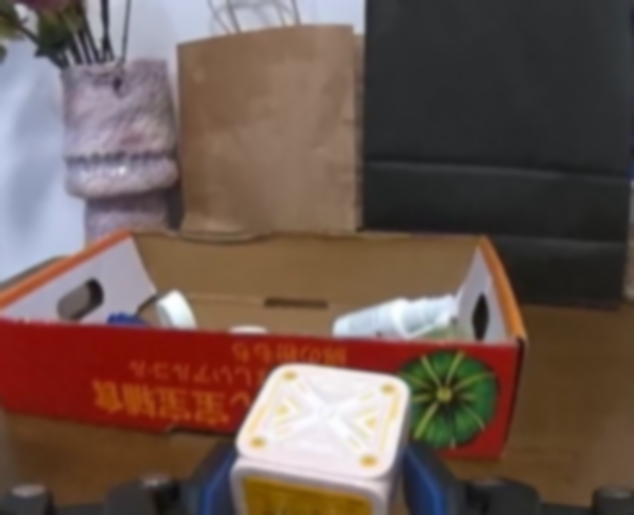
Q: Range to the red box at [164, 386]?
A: 31 cm
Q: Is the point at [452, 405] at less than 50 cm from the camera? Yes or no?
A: yes
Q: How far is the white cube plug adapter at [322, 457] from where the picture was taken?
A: 12 cm
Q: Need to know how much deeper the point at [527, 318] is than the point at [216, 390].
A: 19 cm
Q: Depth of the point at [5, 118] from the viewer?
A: 75 cm
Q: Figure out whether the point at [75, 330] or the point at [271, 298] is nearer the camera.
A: the point at [75, 330]
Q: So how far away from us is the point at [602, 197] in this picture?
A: 49 cm
